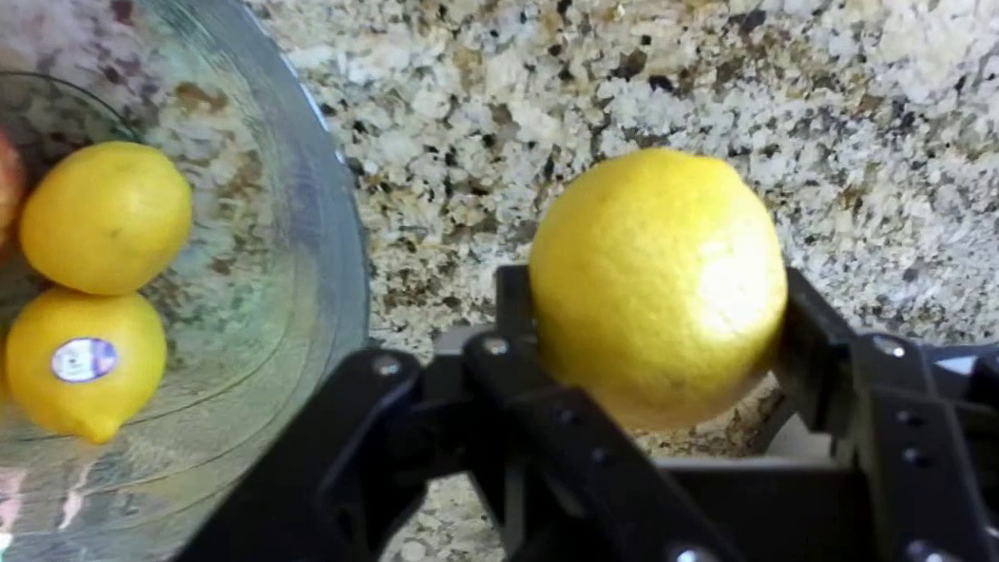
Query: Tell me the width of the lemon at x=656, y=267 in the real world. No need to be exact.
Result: I'd put it at 5 centimetres.
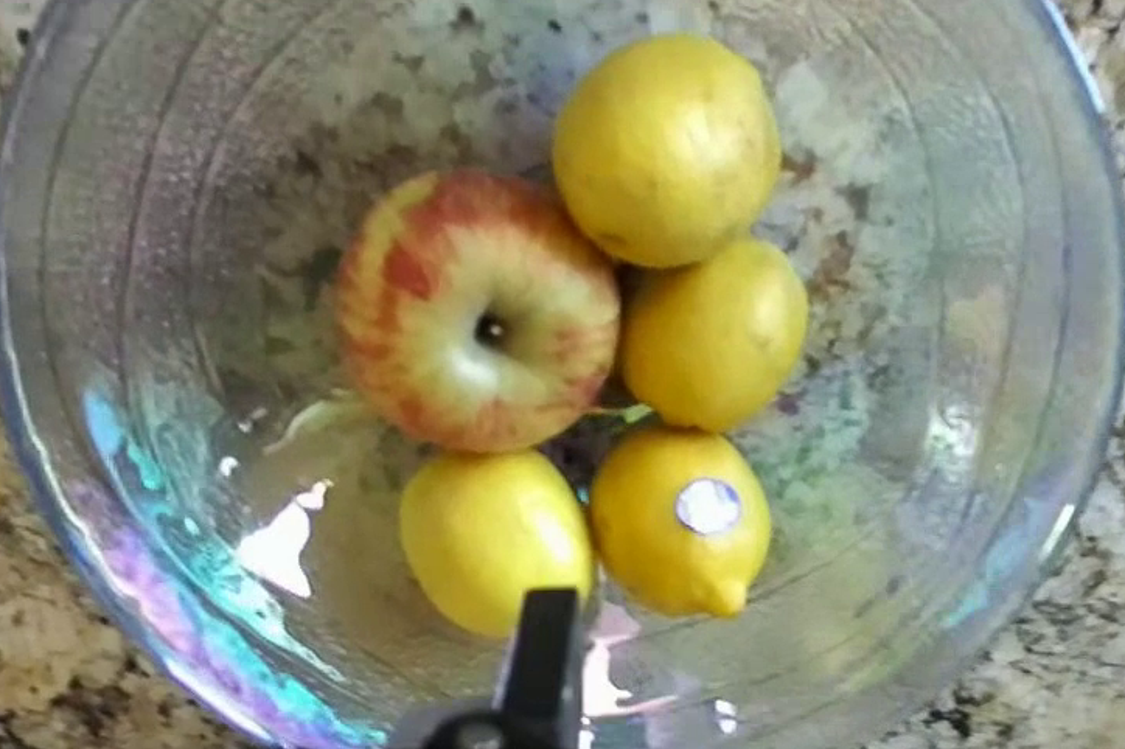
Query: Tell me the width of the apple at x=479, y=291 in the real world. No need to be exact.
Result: I'd put it at 8 centimetres.
